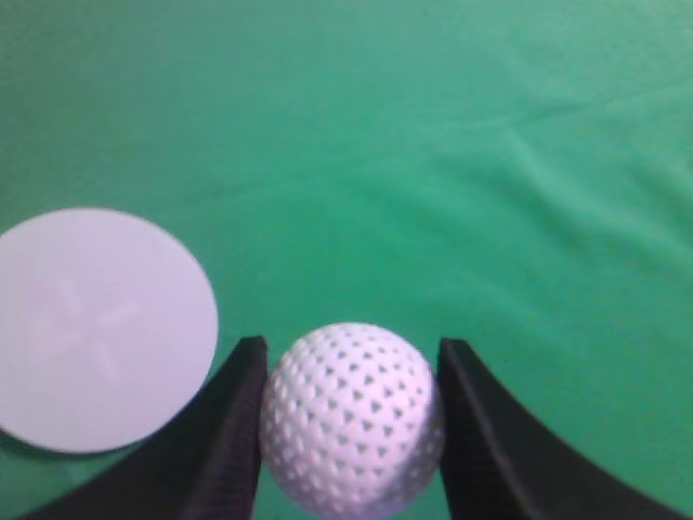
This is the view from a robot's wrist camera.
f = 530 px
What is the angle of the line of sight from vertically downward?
1 degree.
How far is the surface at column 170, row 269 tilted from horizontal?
7 degrees.
